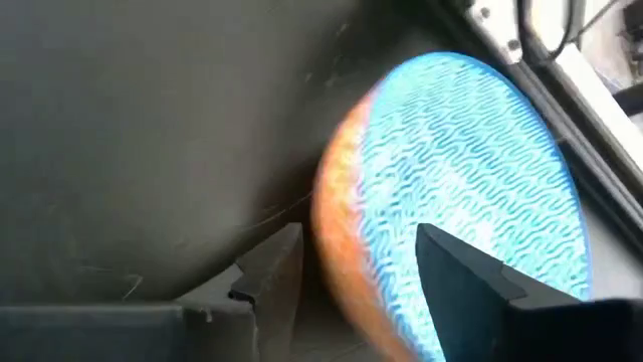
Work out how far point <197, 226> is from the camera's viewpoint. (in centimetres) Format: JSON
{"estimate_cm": 12.9}
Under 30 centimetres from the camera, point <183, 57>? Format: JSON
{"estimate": true}
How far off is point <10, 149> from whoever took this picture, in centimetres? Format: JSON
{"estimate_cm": 10.8}
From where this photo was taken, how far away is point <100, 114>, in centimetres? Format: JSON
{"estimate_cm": 12.4}
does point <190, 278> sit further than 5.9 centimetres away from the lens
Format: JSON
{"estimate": true}
